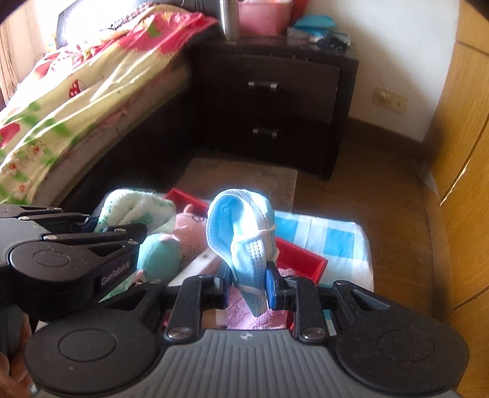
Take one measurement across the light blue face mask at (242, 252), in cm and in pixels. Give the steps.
Real span ≈ 3.4 cm
Endpoints: (218, 255), (276, 249)
Span in pixels = √((276 − 218)² + (255 − 249)²) = 58 px
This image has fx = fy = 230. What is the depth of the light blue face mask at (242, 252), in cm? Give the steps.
Distance = focal length × real span / span in pixels = 230 × 3.4 / 58 = 13.5 cm
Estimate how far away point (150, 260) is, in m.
0.28
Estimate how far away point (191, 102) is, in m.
0.75
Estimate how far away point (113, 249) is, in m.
0.12
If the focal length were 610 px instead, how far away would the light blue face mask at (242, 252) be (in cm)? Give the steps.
Distance = focal length × real span / span in pixels = 610 × 3.4 / 58 = 35.8 cm
